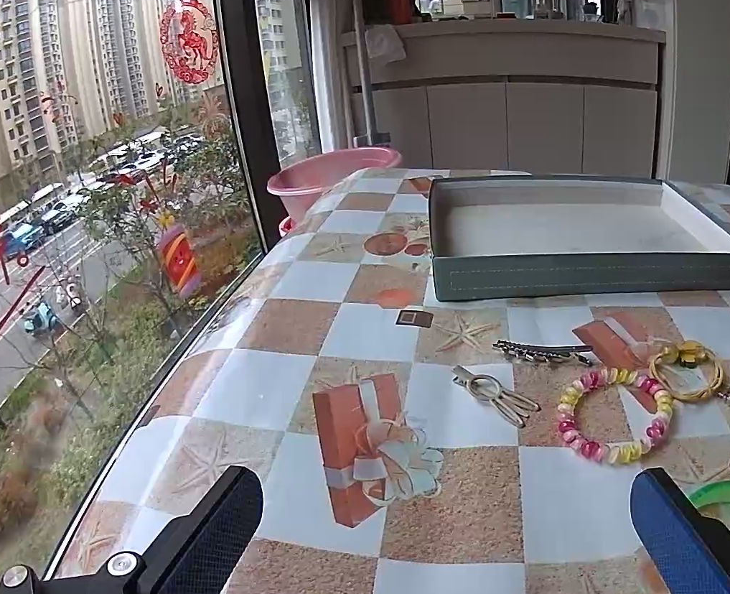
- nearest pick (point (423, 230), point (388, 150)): point (423, 230)
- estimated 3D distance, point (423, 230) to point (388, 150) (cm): 92
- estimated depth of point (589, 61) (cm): 127
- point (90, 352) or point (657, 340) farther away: point (90, 352)
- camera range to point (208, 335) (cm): 34
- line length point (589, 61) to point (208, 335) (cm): 156
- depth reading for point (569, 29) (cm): 123
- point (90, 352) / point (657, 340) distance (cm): 94
